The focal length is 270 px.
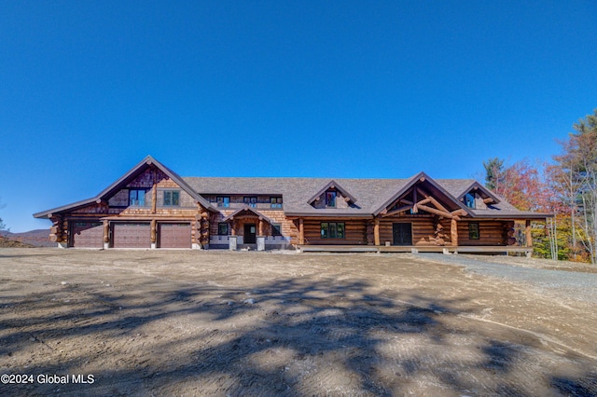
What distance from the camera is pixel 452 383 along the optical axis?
2527mm

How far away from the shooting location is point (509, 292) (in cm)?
670

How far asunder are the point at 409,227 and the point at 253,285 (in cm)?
1782

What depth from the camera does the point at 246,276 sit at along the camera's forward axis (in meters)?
8.25

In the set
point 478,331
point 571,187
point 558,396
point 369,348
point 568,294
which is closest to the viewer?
point 558,396

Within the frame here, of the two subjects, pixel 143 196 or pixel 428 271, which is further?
pixel 143 196

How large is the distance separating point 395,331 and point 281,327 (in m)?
1.63

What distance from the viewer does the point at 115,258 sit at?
12.9 m

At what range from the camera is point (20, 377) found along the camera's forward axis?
2361 millimetres

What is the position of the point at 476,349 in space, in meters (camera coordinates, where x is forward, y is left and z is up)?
(3.31, -2.18, -1.86)

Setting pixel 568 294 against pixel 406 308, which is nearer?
pixel 406 308

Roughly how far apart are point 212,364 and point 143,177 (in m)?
22.8

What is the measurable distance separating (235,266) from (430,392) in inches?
349

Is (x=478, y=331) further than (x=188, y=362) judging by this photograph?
Yes

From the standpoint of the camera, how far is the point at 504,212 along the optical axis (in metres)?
20.5

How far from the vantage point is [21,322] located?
11.7 ft

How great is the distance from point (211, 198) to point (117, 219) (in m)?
7.73

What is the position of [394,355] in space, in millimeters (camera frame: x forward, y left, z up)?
(3068, -1086, -1785)

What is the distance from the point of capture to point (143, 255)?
14.8 meters

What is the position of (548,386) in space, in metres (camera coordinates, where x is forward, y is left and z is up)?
(2.57, -2.38, -1.79)

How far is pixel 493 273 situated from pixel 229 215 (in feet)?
62.6

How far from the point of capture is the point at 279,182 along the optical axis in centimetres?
2833

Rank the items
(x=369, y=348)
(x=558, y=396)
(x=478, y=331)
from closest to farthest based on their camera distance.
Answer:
1. (x=558, y=396)
2. (x=369, y=348)
3. (x=478, y=331)
